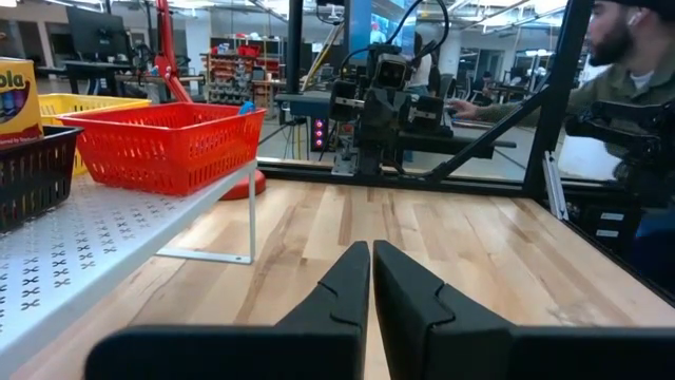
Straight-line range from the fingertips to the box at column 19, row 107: 9.2 in.
